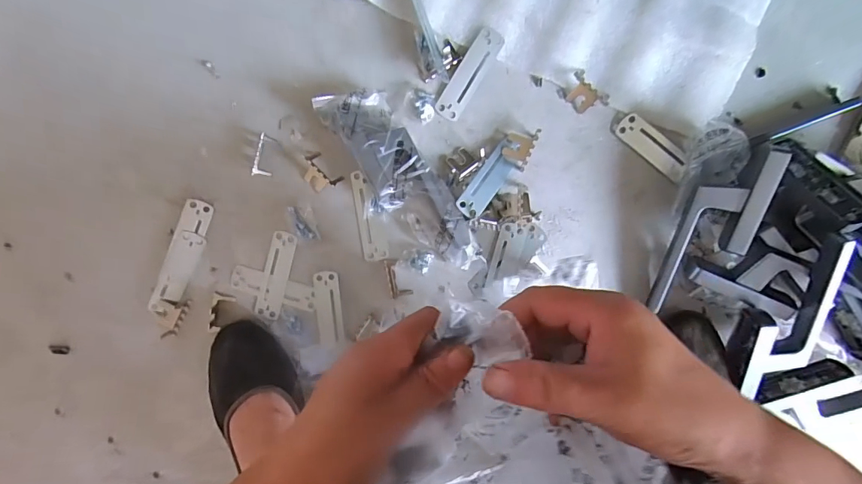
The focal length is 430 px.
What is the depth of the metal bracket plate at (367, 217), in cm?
45.6
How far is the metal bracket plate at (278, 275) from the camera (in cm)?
46.3
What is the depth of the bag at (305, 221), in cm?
45.6
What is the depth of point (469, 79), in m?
0.433
